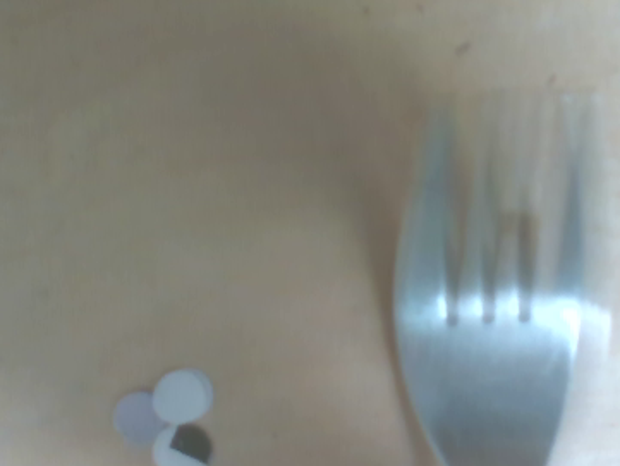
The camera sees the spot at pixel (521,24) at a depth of 16.2 cm.
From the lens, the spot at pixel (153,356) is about 16.5 cm away.
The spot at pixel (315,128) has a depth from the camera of 16.2 cm.
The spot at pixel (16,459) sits 16.5 cm from the camera.
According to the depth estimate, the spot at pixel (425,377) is 15.7 cm from the camera.
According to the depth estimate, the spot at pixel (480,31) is 16.1 cm from the camera.
